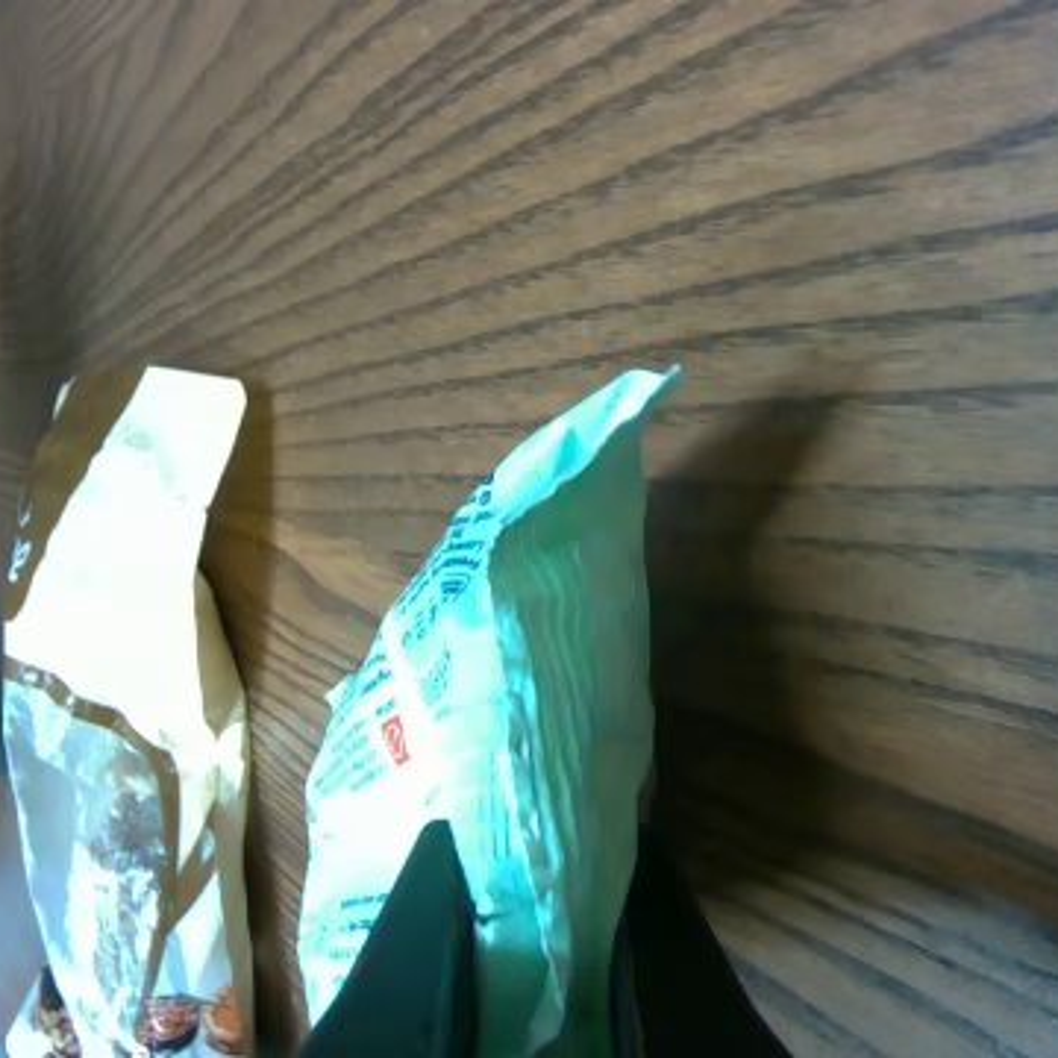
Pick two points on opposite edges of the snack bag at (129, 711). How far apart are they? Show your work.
Actual size ≈ 5.7 cm
Opposite edges: (4, 714), (244, 710)
Size in the image = √((244 - 4)² + (714 - 710)²) = 240 px
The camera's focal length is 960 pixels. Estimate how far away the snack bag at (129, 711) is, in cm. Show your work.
Depth = focal length × actual size / size in the image = 960 × 5.7 / 240 = 22.8 cm
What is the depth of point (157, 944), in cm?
22.0
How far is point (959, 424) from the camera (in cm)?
8.9
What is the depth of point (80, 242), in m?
0.30
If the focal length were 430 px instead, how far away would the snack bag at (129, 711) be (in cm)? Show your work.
Depth = focal length × actual size / size in the image = 430 × 5.7 / 240 = 10.2 cm
